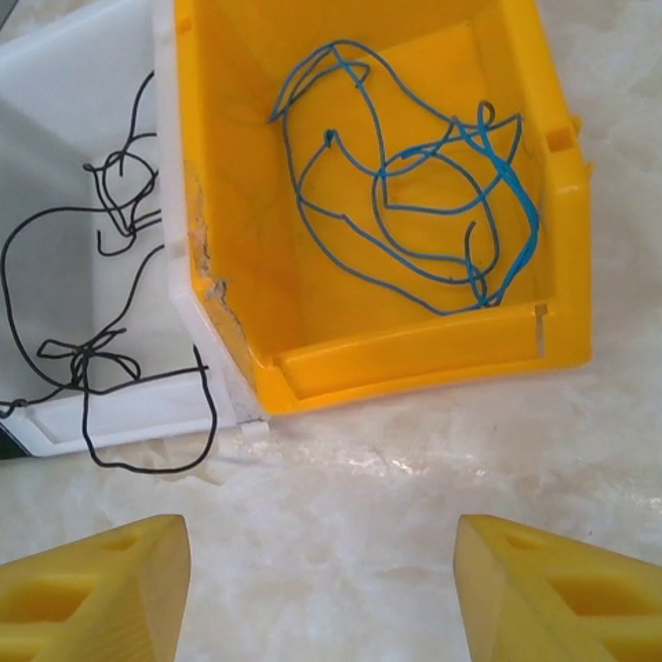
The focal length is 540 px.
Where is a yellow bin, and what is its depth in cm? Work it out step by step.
Location: (429, 352)
Opposite edges: (163, 211), (589, 195)
Span in pixels = √((589 − 163)² + (211 − 195)²) = 426 px
Actual span ≈ 13.6 cm
Depth = focal length × actual span ÷ span in pixels = 540 × 13.6 ÷ 426 = 17.2 cm
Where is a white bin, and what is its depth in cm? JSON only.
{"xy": [43, 138], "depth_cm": 27.9}
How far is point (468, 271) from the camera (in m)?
0.222
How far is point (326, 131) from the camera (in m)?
0.253
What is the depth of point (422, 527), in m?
0.216
